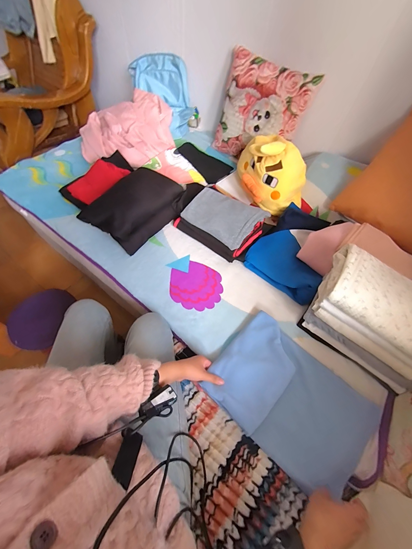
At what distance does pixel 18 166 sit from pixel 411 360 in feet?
4.667

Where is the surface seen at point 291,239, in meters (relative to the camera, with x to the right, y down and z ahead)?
(0.283, -0.115, 0.751)

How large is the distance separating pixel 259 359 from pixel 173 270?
367 millimetres

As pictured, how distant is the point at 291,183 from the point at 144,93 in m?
0.787

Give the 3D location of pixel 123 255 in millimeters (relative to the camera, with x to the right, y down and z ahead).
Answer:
(-270, -64, 749)

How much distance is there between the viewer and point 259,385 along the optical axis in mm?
545

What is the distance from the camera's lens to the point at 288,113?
85.6 centimetres

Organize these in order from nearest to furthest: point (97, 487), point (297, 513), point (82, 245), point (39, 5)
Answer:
point (97, 487) → point (297, 513) → point (82, 245) → point (39, 5)

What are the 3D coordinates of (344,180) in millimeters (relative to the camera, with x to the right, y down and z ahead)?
(508, -345, 836)

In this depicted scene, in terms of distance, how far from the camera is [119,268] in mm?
731

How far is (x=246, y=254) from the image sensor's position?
75.2 cm

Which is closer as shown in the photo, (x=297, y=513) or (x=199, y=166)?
(x=297, y=513)

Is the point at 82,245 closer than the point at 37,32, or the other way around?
the point at 82,245

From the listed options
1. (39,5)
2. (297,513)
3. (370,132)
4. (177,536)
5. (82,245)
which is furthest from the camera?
(39,5)

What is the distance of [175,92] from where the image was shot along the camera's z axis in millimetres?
1132

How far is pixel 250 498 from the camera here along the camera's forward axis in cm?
46.1

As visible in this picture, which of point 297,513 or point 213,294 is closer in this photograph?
point 297,513

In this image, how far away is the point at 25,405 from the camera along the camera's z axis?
281mm

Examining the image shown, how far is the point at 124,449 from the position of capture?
1.177 ft

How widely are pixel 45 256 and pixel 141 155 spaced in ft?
2.490

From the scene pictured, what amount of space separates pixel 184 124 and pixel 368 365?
48.35 inches

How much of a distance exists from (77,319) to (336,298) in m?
0.623

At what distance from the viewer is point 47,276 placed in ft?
3.901
